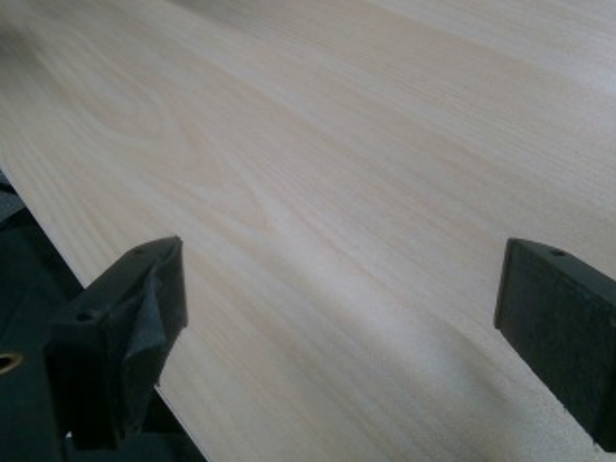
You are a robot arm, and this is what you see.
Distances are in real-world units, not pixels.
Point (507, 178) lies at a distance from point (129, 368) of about 5.2 in.
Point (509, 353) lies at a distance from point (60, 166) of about 7.7 in.
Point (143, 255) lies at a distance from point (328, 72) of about 5.5 in.
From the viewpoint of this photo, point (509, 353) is 4.6 in away.
